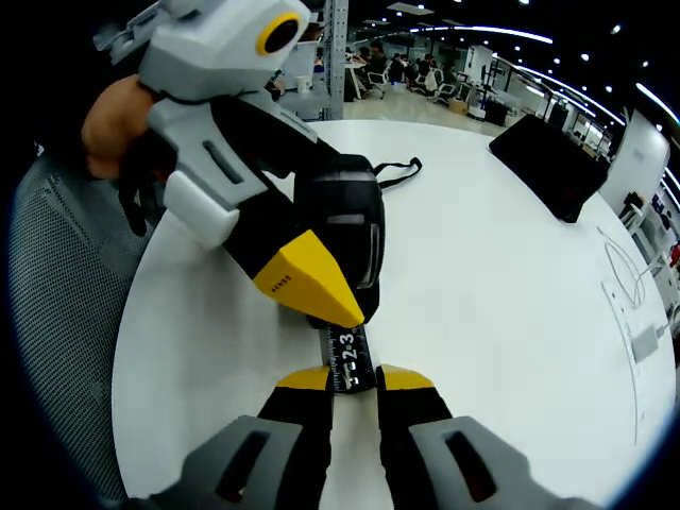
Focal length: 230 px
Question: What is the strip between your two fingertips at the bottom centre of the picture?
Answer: The end of a measuring tape

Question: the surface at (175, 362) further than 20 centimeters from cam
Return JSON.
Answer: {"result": false}

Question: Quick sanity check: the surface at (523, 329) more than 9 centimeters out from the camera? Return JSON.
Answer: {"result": true}

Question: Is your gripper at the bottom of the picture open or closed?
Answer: It is closed on the object between its fingertips.

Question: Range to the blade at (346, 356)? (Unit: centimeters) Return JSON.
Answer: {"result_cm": 11.7}

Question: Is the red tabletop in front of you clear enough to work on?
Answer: The tabletop is white, not red

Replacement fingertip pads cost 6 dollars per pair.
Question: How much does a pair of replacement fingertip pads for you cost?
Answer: 6 dollars

